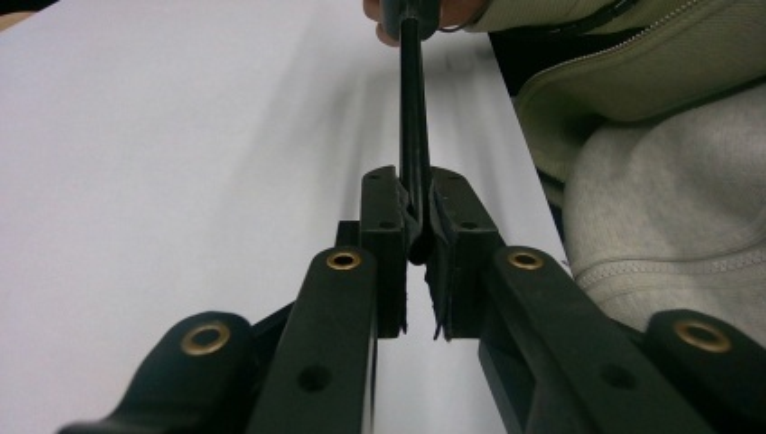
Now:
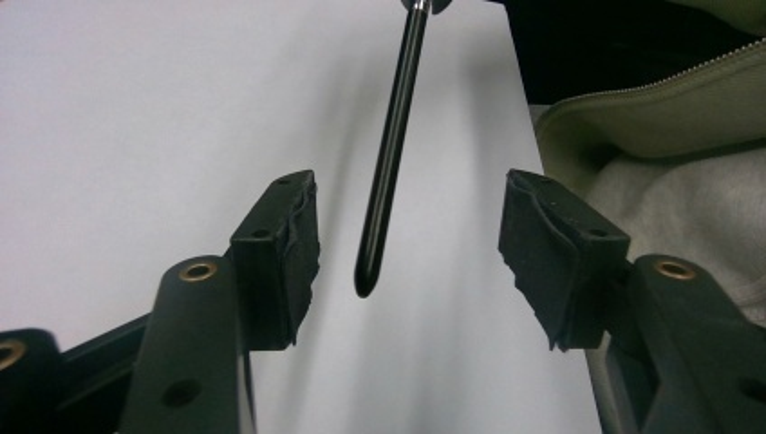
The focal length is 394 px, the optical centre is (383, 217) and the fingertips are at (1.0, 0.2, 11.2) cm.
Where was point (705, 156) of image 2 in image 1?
[687, 108]
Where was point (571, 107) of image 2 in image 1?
[547, 80]
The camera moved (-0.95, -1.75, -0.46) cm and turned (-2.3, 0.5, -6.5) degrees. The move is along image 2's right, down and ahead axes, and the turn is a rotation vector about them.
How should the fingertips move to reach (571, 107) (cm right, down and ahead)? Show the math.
Match in image 1: (547, 80)
Lens distortion: small
Without the rotation = (547, 80) rotated by (2.3, -0.5, 6.5) degrees = (561, 82)
Shift in y = 82 - 107 = -25 px
Pixels from centre = 82 - 217 = -135 px
Depth = (focal length * move down - pixels from centre * move ahead) / shift = (394 * (-1.75) - (-135) * (-0.46)) / (-25) = (-689.5 - 62.1) / (-25) = -751.6 / (-25) = 30.1 cm
Right of the camera: about 14.6 cm
Down from the camera: about -8.4 cm
Offset = (right, down, depth) - fingertips = (14.6, -8.4, 30.1) - (1.0, 0.2, 11.2) = (13.6, -8.6, 18.9) cm
Would closing now pinch that exact spot? no
